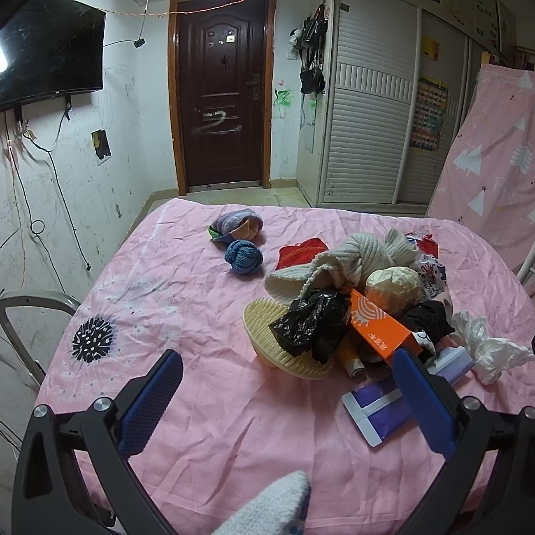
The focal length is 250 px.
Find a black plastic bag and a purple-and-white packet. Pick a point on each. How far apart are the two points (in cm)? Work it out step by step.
Black plastic bag: pixel (310, 324), depth ≈ 15.5 cm
Purple-and-white packet: pixel (387, 401), depth ≈ 15.3 cm
Gap in the image plane ≈ 8.0 cm
Depth gap = 15.5 - 15.3 = 0.2 cm
Straight-line distance = √(gap in the image plane² + depth gap²) = √(8.0² + 0.2²) = 8.0 cm
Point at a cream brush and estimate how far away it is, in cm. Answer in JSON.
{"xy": [263, 333], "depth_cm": 16.6}
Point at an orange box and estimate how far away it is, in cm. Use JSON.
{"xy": [382, 331], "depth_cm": 15.6}
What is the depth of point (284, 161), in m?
2.268
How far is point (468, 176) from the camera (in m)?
1.160
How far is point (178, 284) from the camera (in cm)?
24.4
